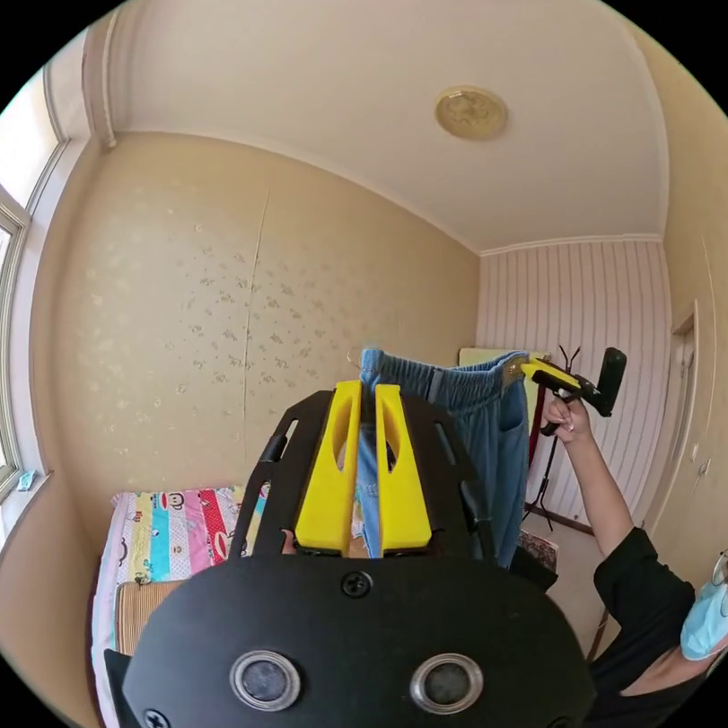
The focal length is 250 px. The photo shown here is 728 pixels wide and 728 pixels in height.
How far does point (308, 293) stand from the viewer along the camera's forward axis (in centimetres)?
199.0

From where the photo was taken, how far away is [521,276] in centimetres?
241.5

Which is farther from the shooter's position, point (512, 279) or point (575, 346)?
point (512, 279)

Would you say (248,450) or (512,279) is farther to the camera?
(512,279)

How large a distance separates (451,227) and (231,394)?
2888 millimetres

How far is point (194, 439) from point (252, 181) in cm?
205.0

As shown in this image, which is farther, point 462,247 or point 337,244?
point 462,247

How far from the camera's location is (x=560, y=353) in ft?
6.566

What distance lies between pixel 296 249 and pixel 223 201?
713 millimetres

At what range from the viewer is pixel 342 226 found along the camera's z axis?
2085 millimetres

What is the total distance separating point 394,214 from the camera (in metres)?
2.351

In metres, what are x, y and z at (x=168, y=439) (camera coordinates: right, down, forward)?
(-1.442, 0.516, 1.485)

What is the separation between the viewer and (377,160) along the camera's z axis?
1.864 m

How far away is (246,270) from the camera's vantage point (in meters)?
1.724

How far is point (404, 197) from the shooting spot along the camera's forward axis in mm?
2331

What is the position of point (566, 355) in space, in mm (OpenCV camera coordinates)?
(1910, -119, 1946)

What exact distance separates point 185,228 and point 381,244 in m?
1.686

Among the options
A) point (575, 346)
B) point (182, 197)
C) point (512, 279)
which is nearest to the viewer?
point (182, 197)

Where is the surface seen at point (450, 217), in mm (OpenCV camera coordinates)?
(943, -1650, 2501)

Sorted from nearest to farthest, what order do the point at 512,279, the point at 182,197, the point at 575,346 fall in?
the point at 182,197, the point at 575,346, the point at 512,279

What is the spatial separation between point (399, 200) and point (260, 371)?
84.79 inches

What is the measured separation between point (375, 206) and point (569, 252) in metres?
2.019

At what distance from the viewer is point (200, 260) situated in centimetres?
153.7
